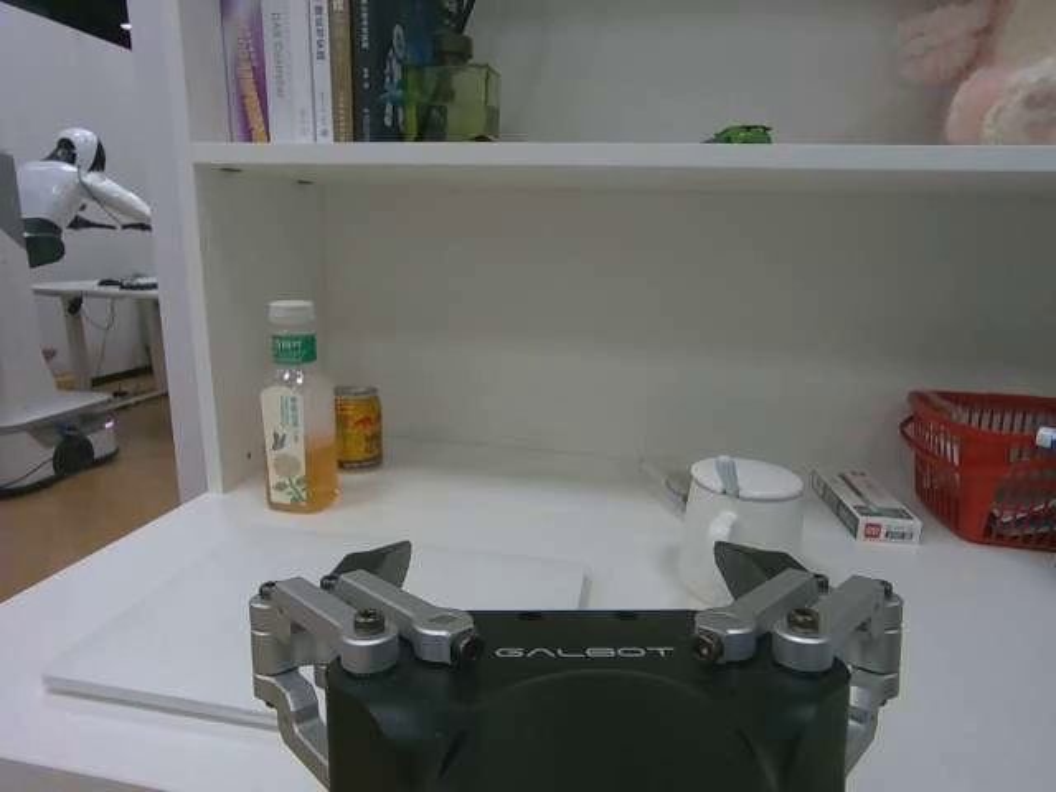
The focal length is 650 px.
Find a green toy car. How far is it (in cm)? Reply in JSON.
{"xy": [736, 132], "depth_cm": 55.1}
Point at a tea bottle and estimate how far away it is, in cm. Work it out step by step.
Location: (299, 413)
Edge pixels: (291, 298), (303, 512)
Size in pixels = √((303 − 291)² + (512 − 298)²) = 214 px
Real size ≈ 20.4 cm
Depth = focal length × real size ÷ size in pixels = 650 × 20.4 ÷ 214 = 62.0 cm
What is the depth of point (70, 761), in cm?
33.2
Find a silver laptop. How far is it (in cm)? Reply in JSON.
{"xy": [198, 626], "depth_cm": 42.7}
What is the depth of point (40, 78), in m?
3.504
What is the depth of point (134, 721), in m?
0.358
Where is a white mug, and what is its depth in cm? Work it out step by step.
Location: (740, 520)
Edge pixels: (684, 526), (802, 540)
Size in pixels = √((802 − 684)² + (540 − 526)²) = 119 px
Real size ≈ 8.6 cm
Depth = focal length × real size ÷ size in pixels = 650 × 8.6 ÷ 119 = 47.0 cm
